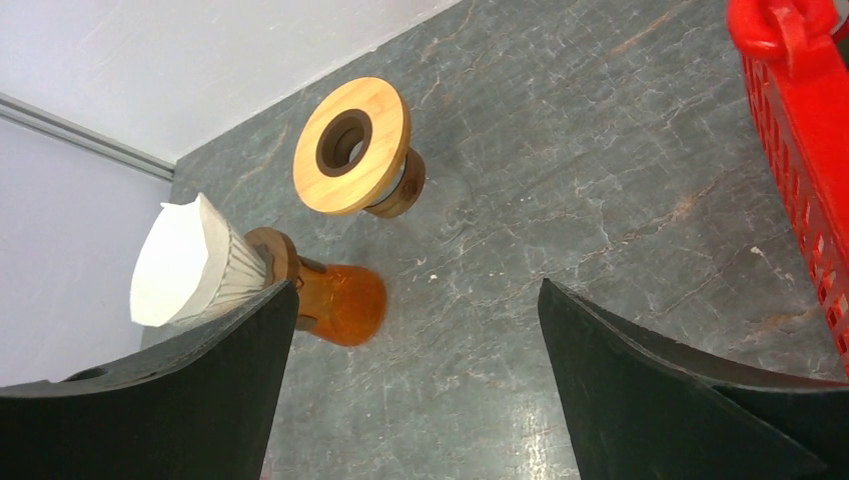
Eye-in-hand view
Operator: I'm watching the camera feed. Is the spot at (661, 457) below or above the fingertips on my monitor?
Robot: below
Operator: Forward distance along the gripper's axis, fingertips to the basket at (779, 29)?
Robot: 30mm
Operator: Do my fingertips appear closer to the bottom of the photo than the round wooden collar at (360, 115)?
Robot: yes
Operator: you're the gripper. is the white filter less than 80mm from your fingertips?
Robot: no
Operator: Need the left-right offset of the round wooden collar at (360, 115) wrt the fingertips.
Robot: left 46mm
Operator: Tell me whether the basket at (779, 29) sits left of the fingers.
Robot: no
